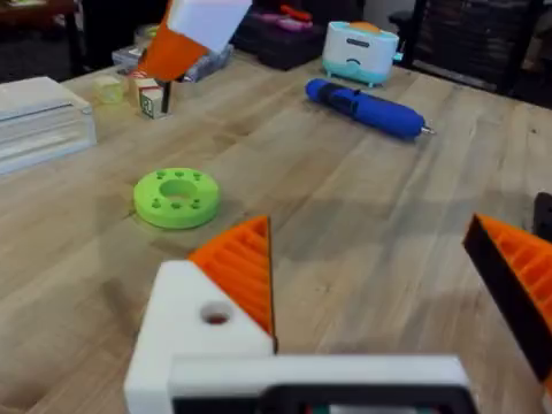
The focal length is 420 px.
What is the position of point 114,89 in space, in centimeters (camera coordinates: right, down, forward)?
(-23.5, -17.2, 61.0)

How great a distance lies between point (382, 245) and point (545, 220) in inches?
8.12

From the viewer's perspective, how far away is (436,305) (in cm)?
37.8

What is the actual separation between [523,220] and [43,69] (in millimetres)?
3112

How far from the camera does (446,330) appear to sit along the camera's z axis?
356 mm

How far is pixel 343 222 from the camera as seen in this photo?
460mm

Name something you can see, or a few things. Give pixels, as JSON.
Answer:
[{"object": "green ring-shaped disc", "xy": [176, 197]}]

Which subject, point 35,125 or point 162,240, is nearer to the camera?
point 162,240

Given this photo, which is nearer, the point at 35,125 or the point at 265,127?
the point at 35,125

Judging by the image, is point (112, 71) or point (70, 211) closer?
point (70, 211)

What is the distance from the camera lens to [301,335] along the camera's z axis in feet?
1.10

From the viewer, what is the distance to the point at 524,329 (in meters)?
0.16

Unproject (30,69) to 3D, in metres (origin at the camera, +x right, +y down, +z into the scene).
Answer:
(-1.636, -0.915, 2.785)

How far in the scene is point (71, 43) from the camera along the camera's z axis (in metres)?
2.64

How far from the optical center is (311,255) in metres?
0.41

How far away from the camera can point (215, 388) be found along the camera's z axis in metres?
0.10

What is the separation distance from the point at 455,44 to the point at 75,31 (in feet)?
7.29

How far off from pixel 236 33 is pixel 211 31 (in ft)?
2.22
